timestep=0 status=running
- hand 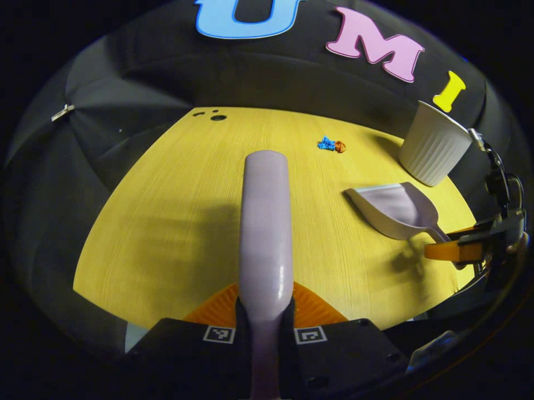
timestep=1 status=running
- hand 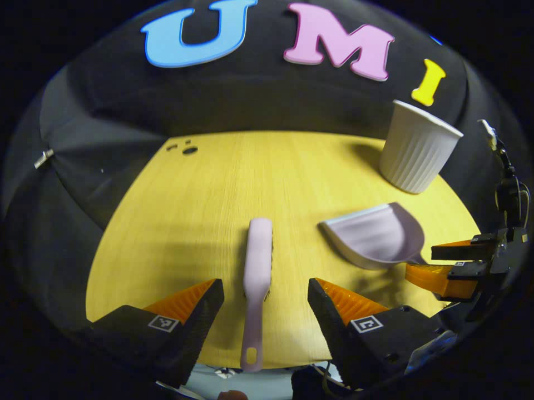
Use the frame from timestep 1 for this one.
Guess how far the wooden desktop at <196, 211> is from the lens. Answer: 0.224 m
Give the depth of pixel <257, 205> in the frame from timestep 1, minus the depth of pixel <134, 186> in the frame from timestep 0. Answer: -0.053 m
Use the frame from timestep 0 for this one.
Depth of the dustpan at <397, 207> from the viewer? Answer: 0.304 m
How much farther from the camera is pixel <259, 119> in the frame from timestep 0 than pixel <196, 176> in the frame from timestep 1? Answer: 0.246 m
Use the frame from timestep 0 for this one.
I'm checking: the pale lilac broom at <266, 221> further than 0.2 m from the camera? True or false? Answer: False
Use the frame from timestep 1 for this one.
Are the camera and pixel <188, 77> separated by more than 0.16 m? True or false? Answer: True
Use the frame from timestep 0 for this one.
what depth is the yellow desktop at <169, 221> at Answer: 0.242 m
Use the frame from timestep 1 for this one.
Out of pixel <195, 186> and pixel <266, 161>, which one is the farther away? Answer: Pixel <266, 161>
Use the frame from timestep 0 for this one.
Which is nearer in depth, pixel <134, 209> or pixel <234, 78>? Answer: Pixel <134, 209>
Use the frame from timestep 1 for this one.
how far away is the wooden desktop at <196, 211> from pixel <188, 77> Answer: 0.347 m
